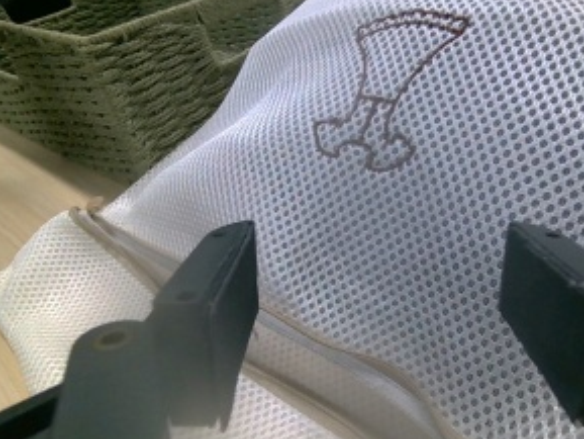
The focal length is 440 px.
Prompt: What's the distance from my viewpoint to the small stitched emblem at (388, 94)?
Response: About 18.1 centimeters.

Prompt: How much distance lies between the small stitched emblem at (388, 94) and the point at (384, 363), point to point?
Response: About 10.8 centimeters.

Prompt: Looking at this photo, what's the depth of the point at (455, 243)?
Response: About 15.5 centimeters.

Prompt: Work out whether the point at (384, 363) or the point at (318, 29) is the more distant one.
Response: The point at (318, 29).

